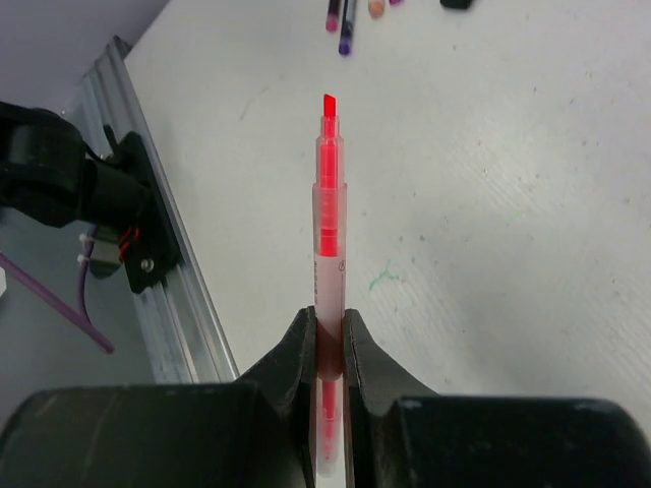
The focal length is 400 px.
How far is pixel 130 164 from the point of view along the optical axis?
0.461 m

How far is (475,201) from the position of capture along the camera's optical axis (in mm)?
262

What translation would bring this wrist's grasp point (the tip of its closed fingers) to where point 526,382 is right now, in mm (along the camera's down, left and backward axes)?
(57, -111, -76)

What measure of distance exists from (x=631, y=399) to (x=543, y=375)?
0.040 meters

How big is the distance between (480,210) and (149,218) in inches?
13.01

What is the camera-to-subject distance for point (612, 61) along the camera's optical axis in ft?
0.776

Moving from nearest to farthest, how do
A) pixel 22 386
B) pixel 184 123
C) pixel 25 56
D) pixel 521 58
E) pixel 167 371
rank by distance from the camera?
1. pixel 521 58
2. pixel 167 371
3. pixel 184 123
4. pixel 22 386
5. pixel 25 56

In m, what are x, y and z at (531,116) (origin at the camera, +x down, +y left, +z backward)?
(-0.086, -0.127, -0.254)

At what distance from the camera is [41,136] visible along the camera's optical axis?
0.326 metres

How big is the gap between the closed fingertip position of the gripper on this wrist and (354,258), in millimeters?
152

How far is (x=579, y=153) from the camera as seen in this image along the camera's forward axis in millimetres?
236

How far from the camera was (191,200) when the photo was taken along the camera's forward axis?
0.413 meters

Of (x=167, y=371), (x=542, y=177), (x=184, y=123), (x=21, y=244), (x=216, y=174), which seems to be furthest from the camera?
(x=21, y=244)

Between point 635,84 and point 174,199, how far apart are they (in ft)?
1.319

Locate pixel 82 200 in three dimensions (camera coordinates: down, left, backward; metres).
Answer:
(-0.046, 0.231, -0.365)

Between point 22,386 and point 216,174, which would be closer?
point 216,174

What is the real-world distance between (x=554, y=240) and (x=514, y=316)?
51 mm

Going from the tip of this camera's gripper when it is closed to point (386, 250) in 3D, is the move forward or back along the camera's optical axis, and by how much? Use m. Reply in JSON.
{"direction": "forward", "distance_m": 0.138}

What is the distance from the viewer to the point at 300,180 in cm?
34.2

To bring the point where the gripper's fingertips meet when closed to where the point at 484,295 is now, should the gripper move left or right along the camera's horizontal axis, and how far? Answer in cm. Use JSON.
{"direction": "right", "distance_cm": 9.5}

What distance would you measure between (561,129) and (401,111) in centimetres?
11.3

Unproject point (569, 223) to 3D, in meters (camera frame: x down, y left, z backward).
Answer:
(-0.016, -0.137, -0.231)

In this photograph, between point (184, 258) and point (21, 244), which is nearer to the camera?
point (184, 258)

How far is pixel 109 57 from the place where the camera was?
1.847ft

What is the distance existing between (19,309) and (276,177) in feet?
1.478

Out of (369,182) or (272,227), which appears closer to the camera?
(369,182)

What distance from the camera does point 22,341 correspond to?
52.5 centimetres
